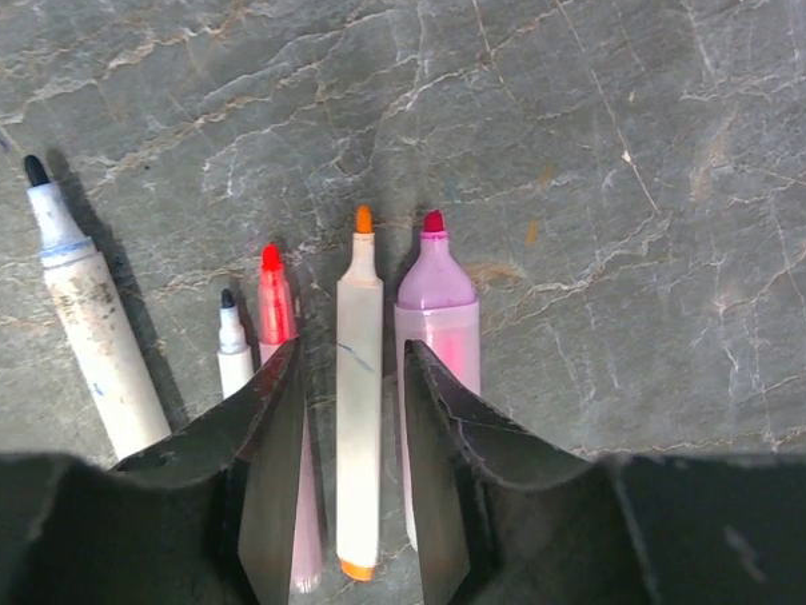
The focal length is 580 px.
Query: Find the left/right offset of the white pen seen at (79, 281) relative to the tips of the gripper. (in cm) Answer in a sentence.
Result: The arm's lateral step to align the jaws with the white pen seen at (79, 281) is 6.7 cm left.
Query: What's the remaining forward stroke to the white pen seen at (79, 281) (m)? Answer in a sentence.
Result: In the gripper's forward direction, the gap from the tips to the white pen seen at (79, 281) measures 0.008 m.
